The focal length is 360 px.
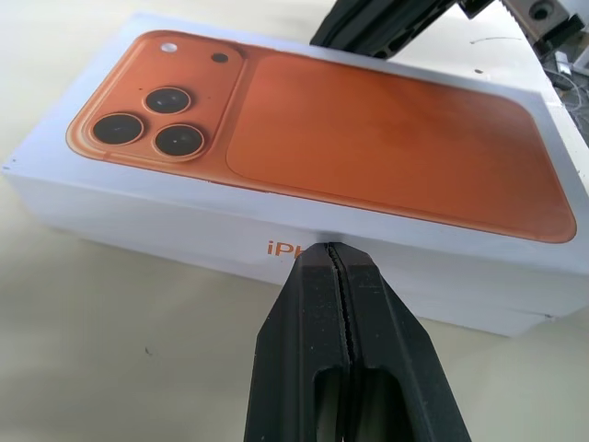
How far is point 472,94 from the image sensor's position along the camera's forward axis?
14.6 centimetres

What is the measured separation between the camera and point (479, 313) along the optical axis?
12.2 centimetres

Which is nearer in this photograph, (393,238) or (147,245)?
(393,238)

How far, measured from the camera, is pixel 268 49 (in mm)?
143

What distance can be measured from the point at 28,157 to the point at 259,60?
8.4 centimetres

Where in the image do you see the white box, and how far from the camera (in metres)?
[521,319], 0.122 metres

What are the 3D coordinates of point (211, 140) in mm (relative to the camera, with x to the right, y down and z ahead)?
(-25, -25, 112)

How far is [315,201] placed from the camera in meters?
0.099

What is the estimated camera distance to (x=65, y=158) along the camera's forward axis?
102 millimetres

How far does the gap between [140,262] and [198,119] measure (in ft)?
0.177

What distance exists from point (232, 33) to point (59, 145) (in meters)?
0.082

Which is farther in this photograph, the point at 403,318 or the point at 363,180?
the point at 363,180

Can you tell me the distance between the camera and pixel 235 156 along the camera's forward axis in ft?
0.357

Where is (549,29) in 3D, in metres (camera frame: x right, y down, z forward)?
(0.087, -0.066, 0.122)

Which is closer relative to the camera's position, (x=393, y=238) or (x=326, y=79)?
(x=393, y=238)

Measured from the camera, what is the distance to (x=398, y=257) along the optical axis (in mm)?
97

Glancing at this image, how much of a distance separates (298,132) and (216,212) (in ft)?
0.136

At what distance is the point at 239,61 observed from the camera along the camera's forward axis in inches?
5.33
